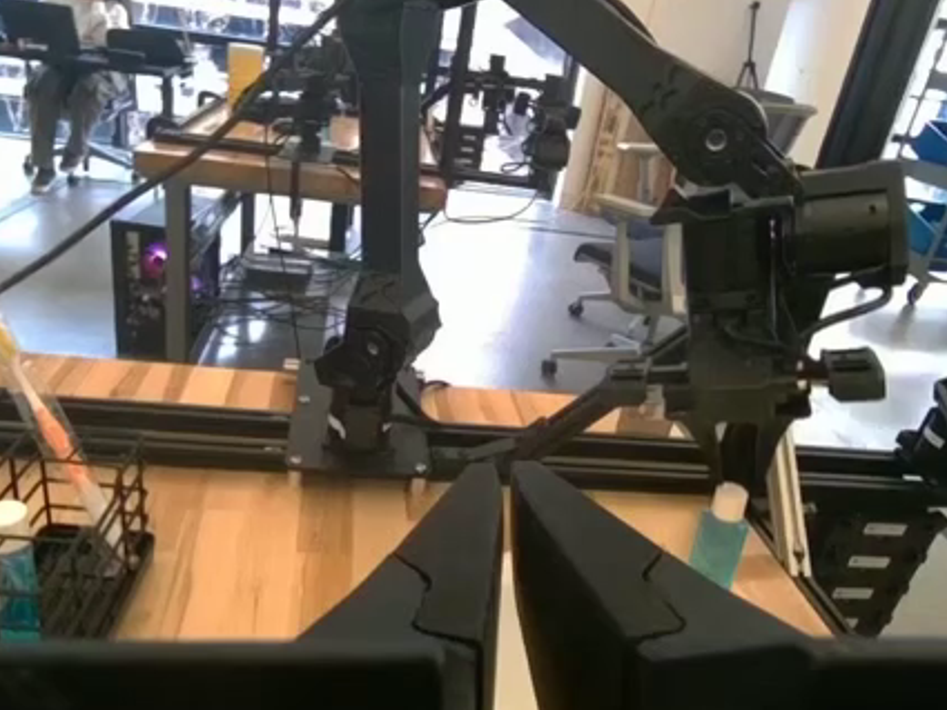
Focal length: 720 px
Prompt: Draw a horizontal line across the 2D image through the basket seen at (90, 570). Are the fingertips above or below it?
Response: above

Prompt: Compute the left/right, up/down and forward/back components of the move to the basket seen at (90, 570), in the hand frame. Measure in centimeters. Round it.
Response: left 24 cm; down 23 cm; forward 29 cm

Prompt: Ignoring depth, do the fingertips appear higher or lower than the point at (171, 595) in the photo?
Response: higher

